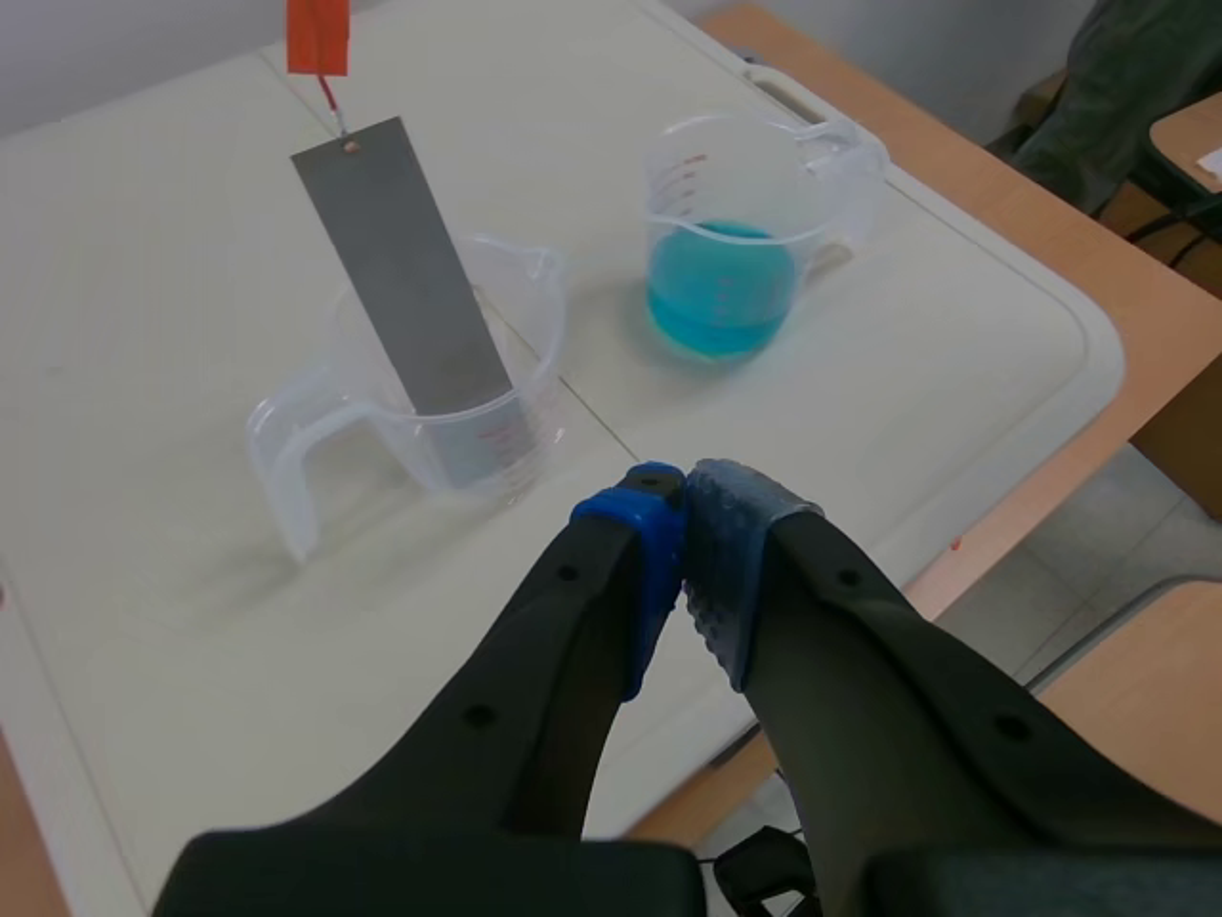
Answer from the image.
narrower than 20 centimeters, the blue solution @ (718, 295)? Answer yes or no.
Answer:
yes
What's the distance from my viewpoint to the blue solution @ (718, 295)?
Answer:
13.8 inches or so.
